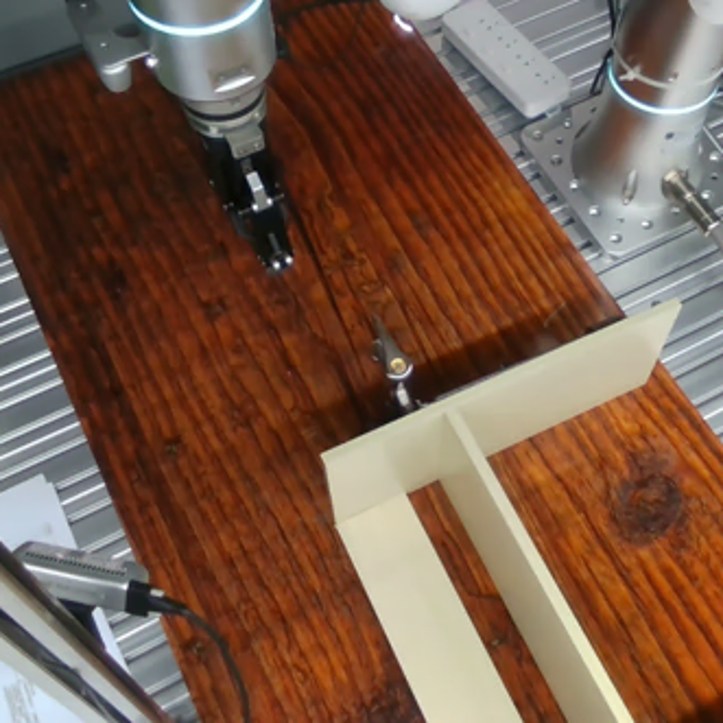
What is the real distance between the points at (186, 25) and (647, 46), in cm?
53.3
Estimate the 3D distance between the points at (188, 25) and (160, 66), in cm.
6.4
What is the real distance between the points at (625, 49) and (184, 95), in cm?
51.9
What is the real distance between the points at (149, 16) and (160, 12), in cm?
1.5
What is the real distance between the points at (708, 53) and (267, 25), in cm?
50.3
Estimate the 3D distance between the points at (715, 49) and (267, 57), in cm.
50.3
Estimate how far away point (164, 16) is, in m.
0.70
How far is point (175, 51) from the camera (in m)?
0.73
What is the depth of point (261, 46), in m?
0.76
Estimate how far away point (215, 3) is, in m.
0.69
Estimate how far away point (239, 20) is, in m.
0.72
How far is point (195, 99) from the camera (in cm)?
76.8
